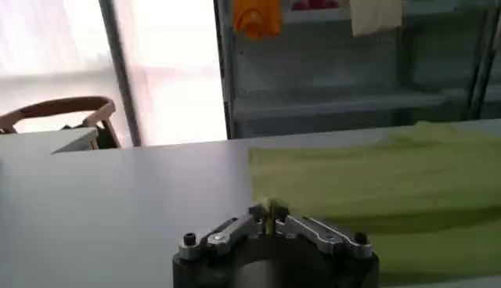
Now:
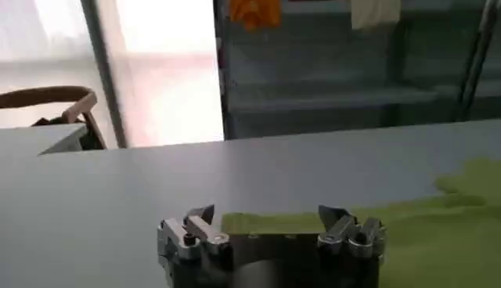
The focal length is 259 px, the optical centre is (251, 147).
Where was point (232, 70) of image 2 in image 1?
[240, 78]
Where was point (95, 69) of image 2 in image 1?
[115, 81]
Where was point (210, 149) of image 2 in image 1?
[201, 148]
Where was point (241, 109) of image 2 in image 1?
[246, 114]
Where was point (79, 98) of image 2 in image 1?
[98, 107]
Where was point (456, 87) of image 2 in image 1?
[465, 91]
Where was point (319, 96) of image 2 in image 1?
[323, 101]
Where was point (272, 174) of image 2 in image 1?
[251, 169]
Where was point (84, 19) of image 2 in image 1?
[105, 35]
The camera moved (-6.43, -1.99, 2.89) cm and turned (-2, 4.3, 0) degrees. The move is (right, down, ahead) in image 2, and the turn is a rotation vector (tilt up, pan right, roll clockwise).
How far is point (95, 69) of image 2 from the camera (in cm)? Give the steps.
Same point in image 1: (115, 81)
Lens distortion: small
Corrected for the turn = (115, 81) rotated by (2, -4.3, 0) degrees = (88, 68)
Parallax in x = 88 - 95 = -7 px, too small to triangulate
Depth: about 153.8 cm
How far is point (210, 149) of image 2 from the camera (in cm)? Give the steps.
Same point in image 1: (201, 148)
Lens distortion: small
Corrected for the turn = (201, 148) rotated by (2, -4.3, 0) degrees = (180, 139)
Parallax in x = 180 - 210 = -30 px
Pixels from centre = 180 - 251 = -71 px
Depth = (focal length * move right - pixels from centre * move ahead) / parallax = (259 * (-6.43) - (-71) * 2.89) / (-30) = (-1665.37 - (-205.19)) / (-30) = -1460.18 / (-30) = 48.7 cm
